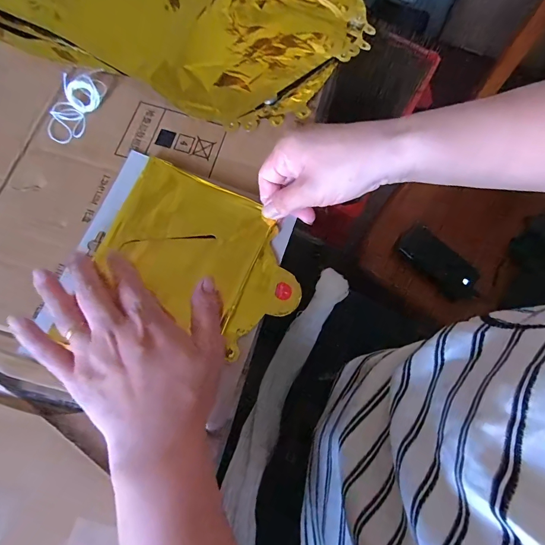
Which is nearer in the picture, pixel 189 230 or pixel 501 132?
pixel 501 132

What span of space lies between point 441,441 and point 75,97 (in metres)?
0.414

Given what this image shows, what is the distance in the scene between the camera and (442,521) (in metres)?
0.191

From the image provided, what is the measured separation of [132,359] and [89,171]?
0.632 feet

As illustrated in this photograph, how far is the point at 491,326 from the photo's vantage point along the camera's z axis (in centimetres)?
27.1

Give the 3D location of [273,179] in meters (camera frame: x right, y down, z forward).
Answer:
(0.001, -0.078, 0.293)

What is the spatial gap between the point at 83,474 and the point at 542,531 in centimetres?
26.3

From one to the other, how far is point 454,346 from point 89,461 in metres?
0.289

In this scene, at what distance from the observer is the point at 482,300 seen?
0.639m

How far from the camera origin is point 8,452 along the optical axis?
9.60 inches

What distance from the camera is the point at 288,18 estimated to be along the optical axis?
39.0cm

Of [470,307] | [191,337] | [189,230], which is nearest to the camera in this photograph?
[191,337]

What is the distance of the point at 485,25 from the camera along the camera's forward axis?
1524 mm

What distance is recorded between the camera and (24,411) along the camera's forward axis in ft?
0.832

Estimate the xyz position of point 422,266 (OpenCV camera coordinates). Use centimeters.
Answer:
(28.9, -1.2, 67.4)

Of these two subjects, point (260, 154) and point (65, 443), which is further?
point (260, 154)

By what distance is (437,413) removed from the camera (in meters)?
0.254

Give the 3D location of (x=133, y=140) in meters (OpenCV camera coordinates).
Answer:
(-0.131, -0.124, 0.329)

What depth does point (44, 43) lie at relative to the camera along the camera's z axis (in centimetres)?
35.2

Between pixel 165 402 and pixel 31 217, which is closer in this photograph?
pixel 165 402

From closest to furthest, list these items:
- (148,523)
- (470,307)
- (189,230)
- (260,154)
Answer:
(148,523)
(189,230)
(260,154)
(470,307)

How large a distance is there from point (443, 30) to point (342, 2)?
158.7 cm

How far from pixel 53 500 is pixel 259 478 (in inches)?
11.86
